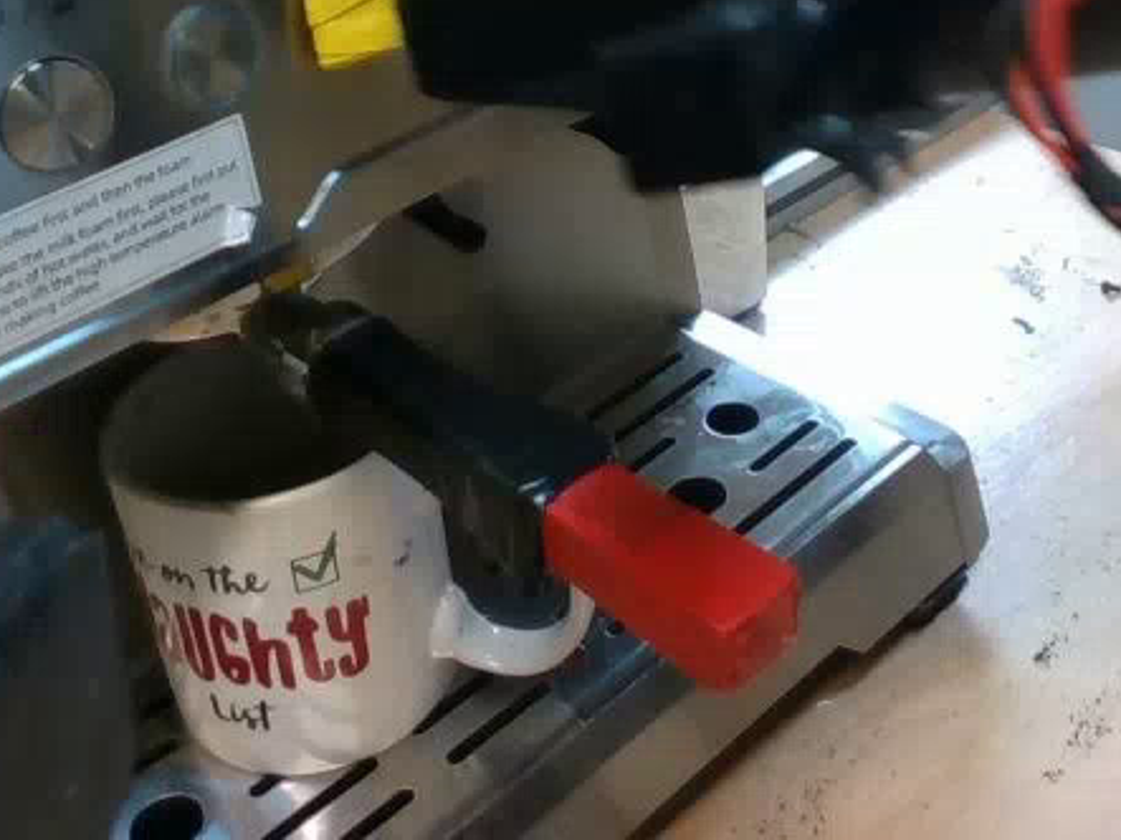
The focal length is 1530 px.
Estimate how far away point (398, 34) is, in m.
0.30
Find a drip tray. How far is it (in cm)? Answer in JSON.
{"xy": [578, 750], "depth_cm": 41.3}
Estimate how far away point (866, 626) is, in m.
0.48
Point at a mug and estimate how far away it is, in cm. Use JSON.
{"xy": [312, 623], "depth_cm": 38.4}
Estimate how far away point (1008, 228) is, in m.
0.72
